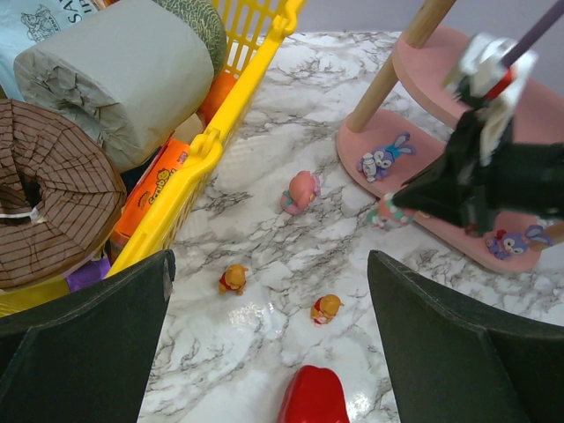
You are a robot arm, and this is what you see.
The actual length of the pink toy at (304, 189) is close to seven centimetres.
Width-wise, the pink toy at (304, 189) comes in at four centimetres.
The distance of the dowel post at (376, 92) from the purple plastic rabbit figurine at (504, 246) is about thirty centimetres.
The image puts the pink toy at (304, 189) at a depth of forty-six centimetres.
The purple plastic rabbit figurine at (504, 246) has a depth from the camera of fifty-two centimetres.
